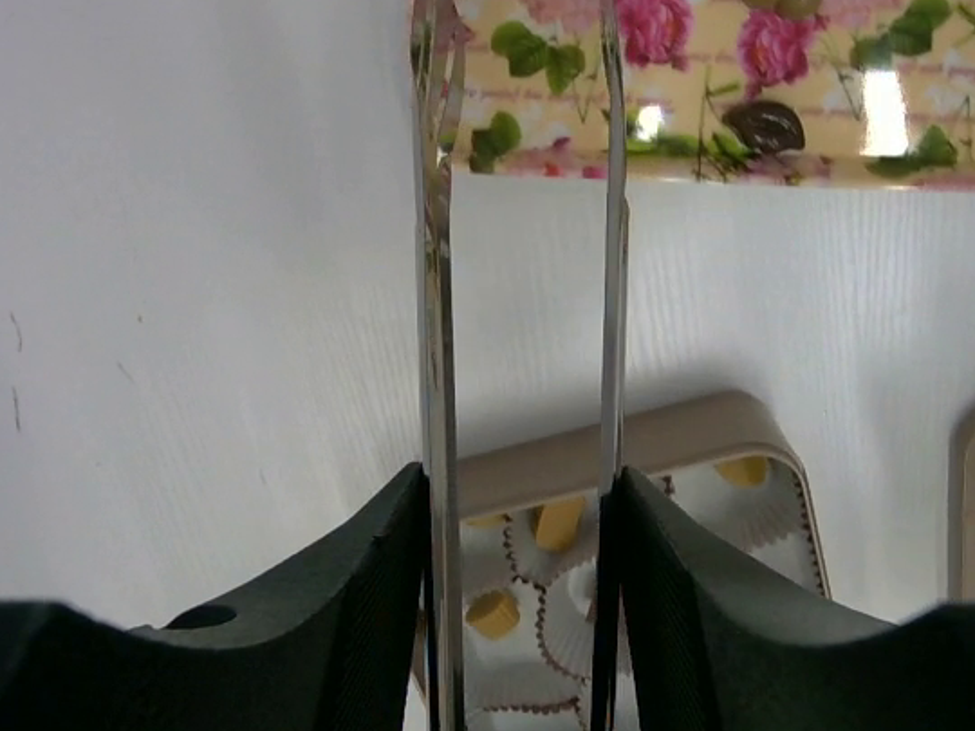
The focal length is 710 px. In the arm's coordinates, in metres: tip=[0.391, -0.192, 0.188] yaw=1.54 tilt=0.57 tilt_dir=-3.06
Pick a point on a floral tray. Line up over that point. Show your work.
Floral tray: pixel (928, 78)
Where the gripper would land: (552, 322)
Gap right in the image ≈ 0.142 m
Gap up in the image ≈ 0.097 m
Image right, in the arm's axes = (cos(yaw), sin(yaw)) = (cos(1.54), sin(1.54)) = (0.031, 1.000)
Image up, in the arm's axes = (-sin(yaw), cos(yaw)) = (-1.000, 0.031)
Move = gap right × image right + gap up × image up = 0.142 × (0.031, 1.000) + 0.097 × (-1.000, 0.031) = (-0.093, 0.145) m
Goal = tip + move = (0.391, -0.192) + (-0.093, 0.145) = (0.298, -0.047) m
Distance to move = √((-0.093)² + 0.145²) = 0.172 m
Already lined up (within 0.02 m)? 0.172 ≥ 0.02, so no
